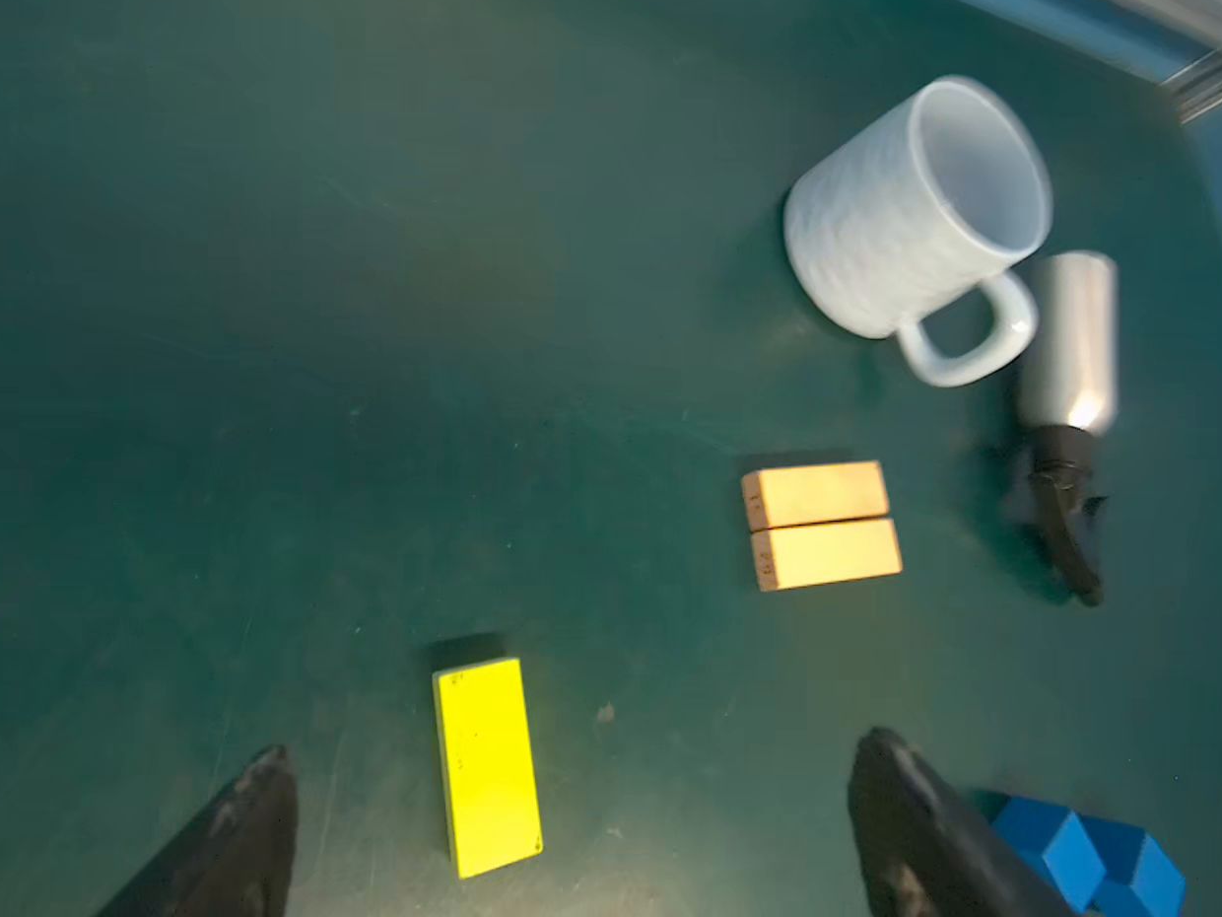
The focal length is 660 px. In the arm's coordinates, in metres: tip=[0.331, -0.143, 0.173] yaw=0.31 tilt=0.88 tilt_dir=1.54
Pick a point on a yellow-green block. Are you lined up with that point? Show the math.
Yellow-green block: at (478, 692)
Going straight down, the gripper lands at: (393, 696)
Gap right in the picture ≈ 0.028 m
Gap up in the picture ≈ 0.001 m
Picture right, in the arm's axes = (cos(yaw), sin(yaw)) = (cos(0.31), sin(0.31)) = (0.952, 0.305)
Picture up, in the arm's axes = (-sin(yaw), cos(yaw)) = (-0.305, 0.952)
Move = gap right · picture right + gap up · picture up = 0.028 · (0.952, 0.305) + 0.001 · (-0.305, 0.952) = (0.026, 0.009) m
New position = tip + move = (0.331, -0.143) + (0.026, 0.009) = (0.357, -0.134) m
Distance to move = √(0.026² + 0.009²) = 0.028 m
Lined up (within 0.02 m)? 0.028 ≥ 0.02, so no
